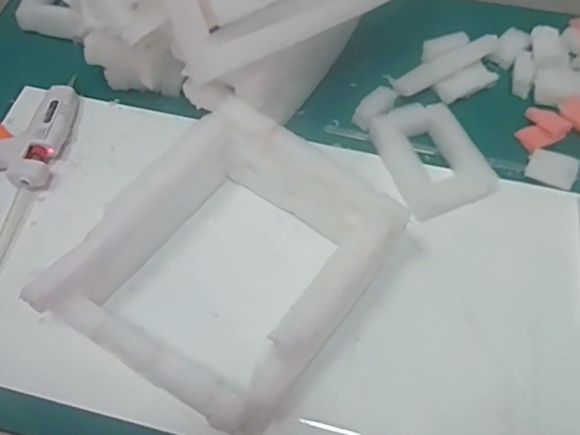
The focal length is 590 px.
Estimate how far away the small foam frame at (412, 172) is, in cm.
57.8
